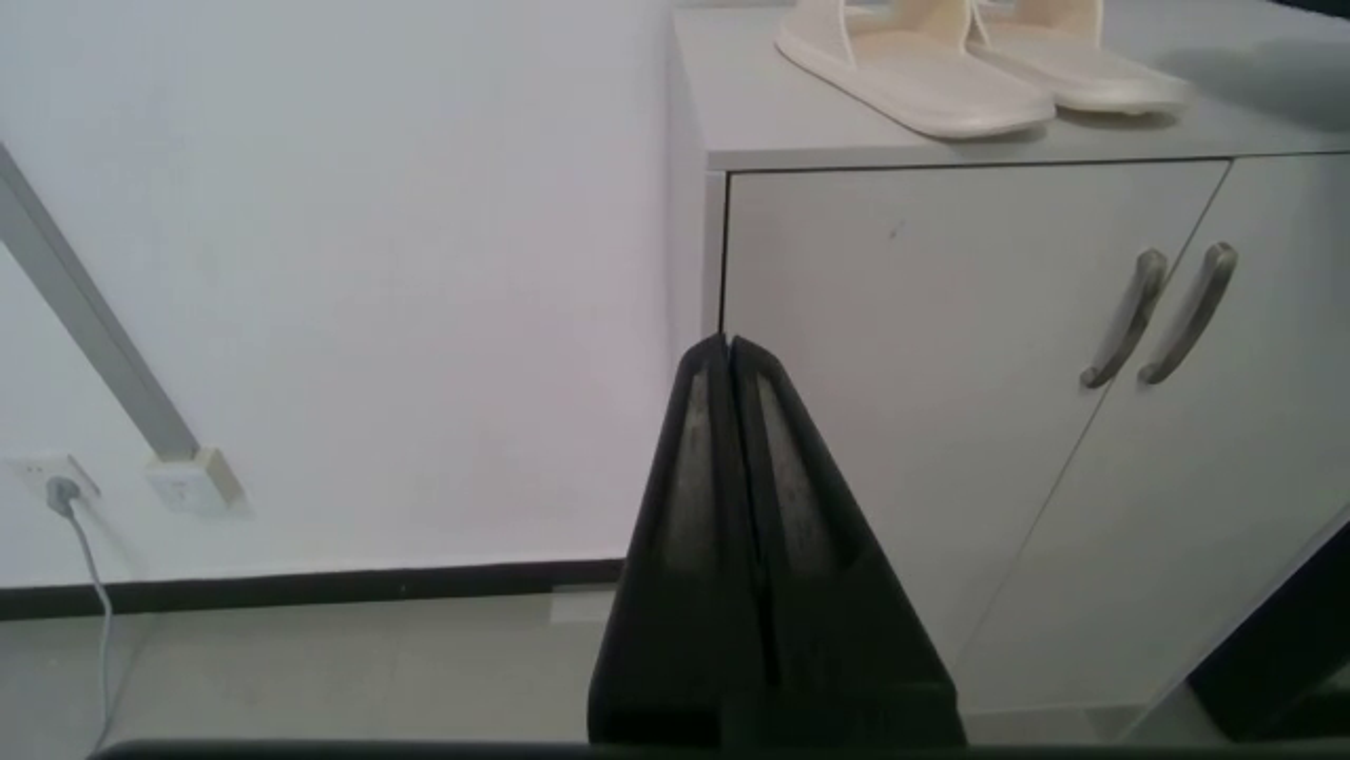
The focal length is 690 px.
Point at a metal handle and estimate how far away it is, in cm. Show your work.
Location: (1220, 260)
Edges: (1154, 383), (1231, 247)
Apparent size = √((1231 - 1154)² + (383 - 247)²) = 156 px
True size ≈ 7.4 cm
Distance from the camera = focal length · true size / apparent size = 690 · 7.4 / 156 = 32.7 cm
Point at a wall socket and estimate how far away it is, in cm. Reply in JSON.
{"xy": [39, 467], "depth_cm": 63.4}
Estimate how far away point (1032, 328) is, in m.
0.34
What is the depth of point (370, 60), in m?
0.45
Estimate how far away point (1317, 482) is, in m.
0.42
